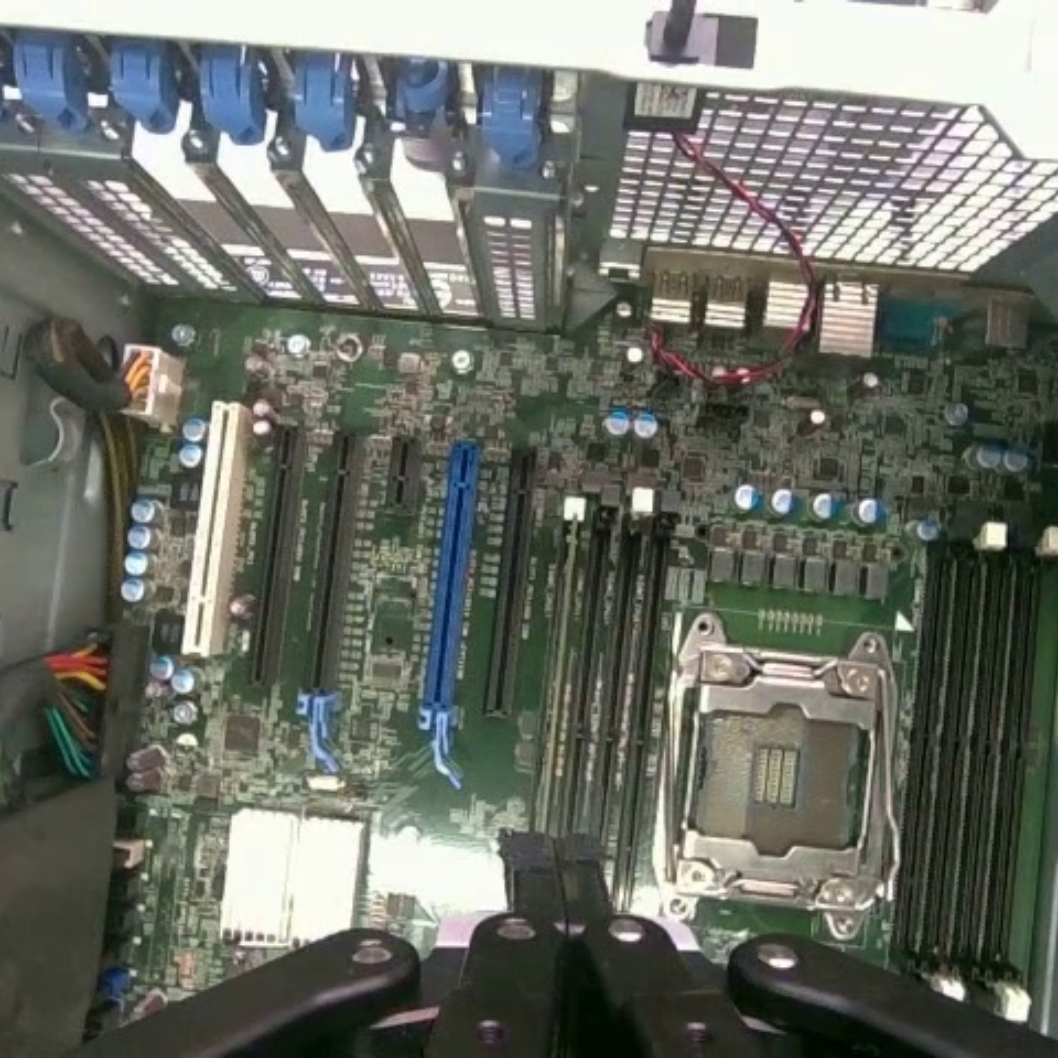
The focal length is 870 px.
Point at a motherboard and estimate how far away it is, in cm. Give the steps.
Pixel: (470, 583)
Endpoints: (154, 656), (1051, 669)
Span in the image = √((1051 − 154)² + (669 − 656)²) = 897 px
Real span ≈ 30.9 cm
Distance = focal length × real span ÷ span in the image = 870 × 30.9 ÷ 897 = 30.0 cm
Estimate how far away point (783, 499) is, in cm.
29.2
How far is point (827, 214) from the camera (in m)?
0.238
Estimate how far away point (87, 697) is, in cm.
28.0
